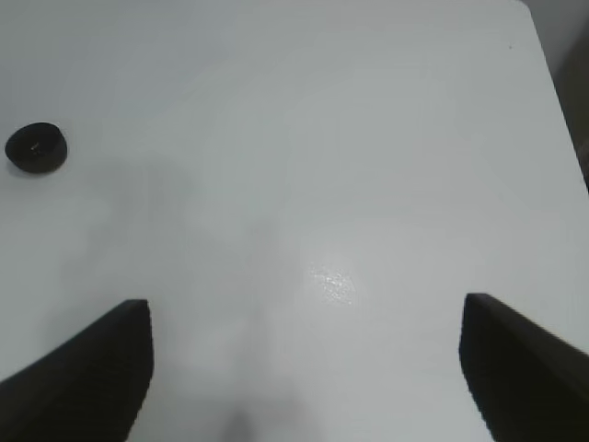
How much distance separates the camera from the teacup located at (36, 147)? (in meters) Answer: 0.408 m
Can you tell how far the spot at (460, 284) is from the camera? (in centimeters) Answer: 37.4 cm
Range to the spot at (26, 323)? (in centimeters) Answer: 34.6 cm
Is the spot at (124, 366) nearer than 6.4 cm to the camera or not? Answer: nope
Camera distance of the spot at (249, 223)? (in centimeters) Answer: 39.5 cm
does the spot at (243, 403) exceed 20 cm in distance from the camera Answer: yep
